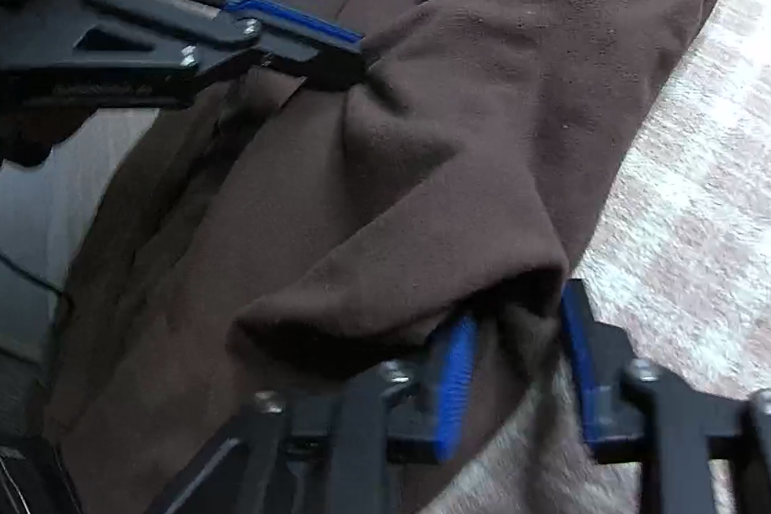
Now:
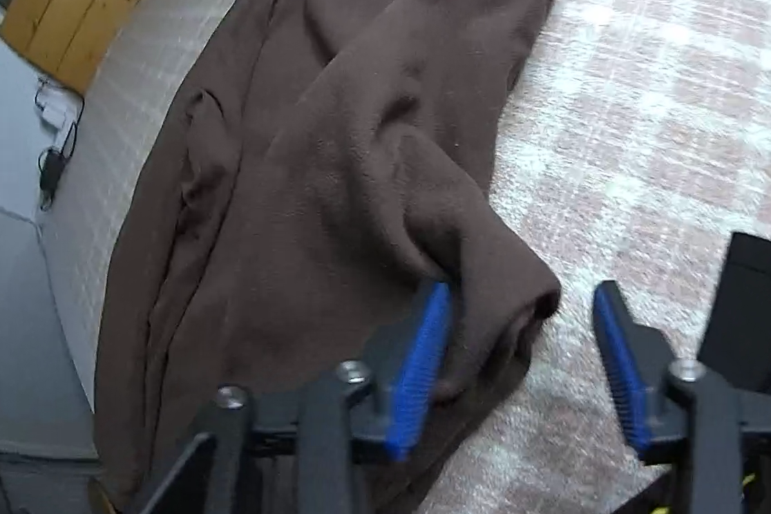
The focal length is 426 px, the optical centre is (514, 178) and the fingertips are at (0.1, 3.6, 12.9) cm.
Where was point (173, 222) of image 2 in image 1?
[197, 149]
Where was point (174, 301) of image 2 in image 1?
[172, 238]
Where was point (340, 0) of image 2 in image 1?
out of view
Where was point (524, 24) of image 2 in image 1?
[676, 17]
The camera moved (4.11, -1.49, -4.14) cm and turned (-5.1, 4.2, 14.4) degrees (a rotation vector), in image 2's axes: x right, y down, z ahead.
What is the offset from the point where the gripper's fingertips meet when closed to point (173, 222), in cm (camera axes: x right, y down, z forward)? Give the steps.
Same point in image 1: (197, 149)
Lens distortion: too large to triangulate
Estimated depth: about 21.5 cm
Right of the camera: about -22.9 cm
Down from the camera: about 3.0 cm
Offset = (right, down, depth) - fingertips = (-22.9, 3.0, 21.5) - (0.1, 3.6, 12.9) = (-23.0, -0.6, 8.6) cm
Between the fingers? no
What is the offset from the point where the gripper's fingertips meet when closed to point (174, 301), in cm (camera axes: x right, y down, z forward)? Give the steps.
Same point in image 1: (172, 238)
Lens distortion: too large to triangulate
Estimated depth: about 20.0 cm
Right of the camera: about -22.0 cm
Down from the camera: about 8.0 cm
Offset = (right, down, depth) - fingertips = (-22.0, 8.0, 20.0) - (0.1, 3.6, 12.9) = (-22.1, 4.4, 7.1) cm
Between the fingers? no
